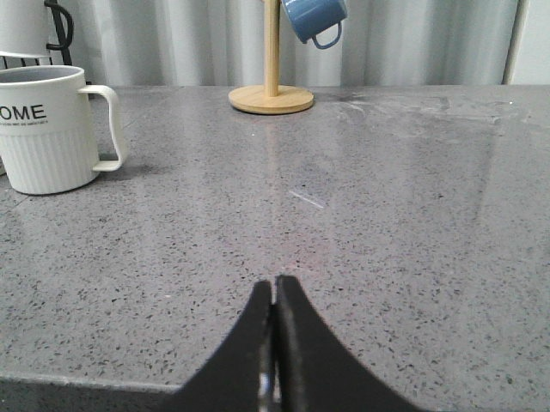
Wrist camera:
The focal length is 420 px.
Give the pixel coordinates of the HOME mug. <47, 128>
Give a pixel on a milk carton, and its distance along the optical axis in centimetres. I can't see the milk carton here.
